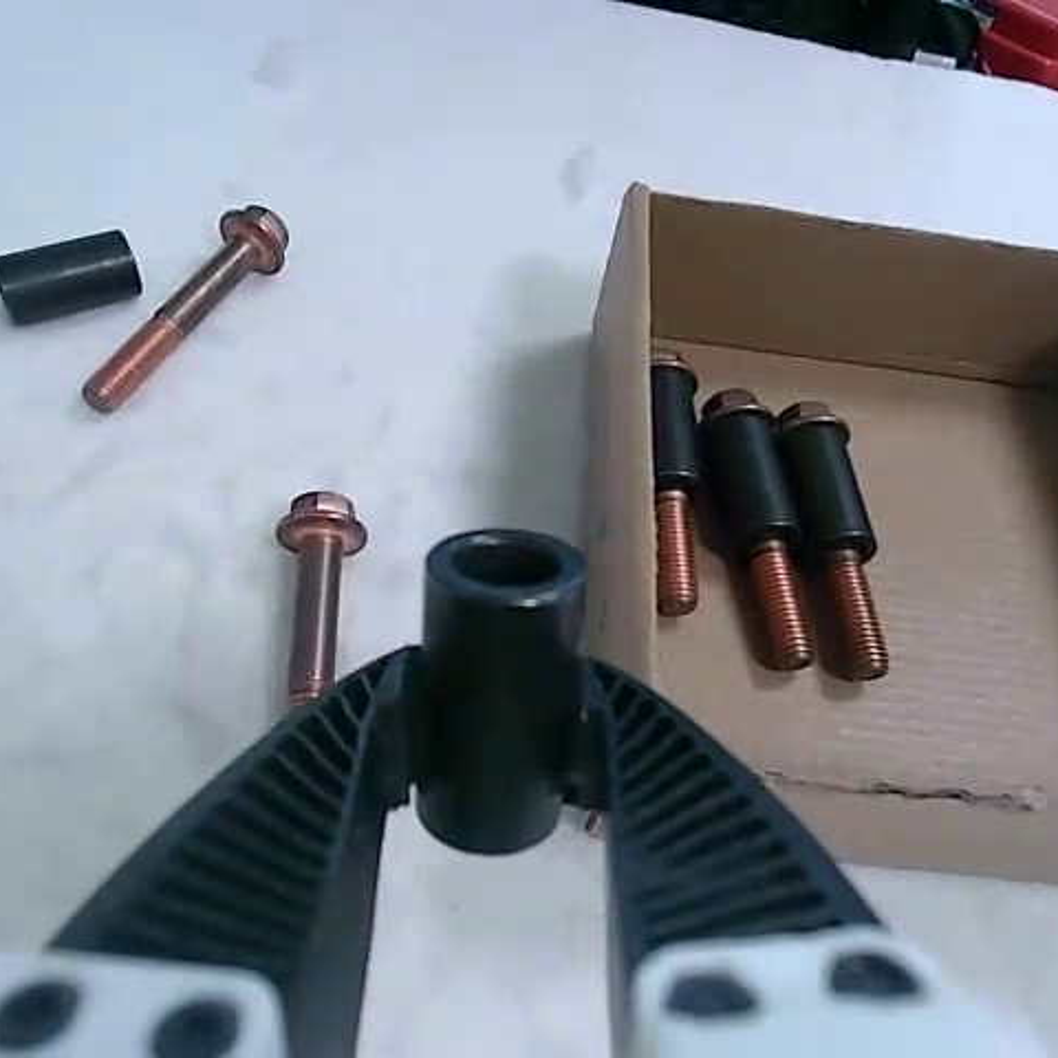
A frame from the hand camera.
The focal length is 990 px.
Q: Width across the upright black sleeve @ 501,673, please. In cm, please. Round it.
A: about 2 centimeters
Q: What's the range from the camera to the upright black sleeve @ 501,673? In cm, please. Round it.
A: about 12 centimeters
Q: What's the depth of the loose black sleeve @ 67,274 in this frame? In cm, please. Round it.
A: about 29 centimeters
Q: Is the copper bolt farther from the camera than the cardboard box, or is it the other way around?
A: the cardboard box
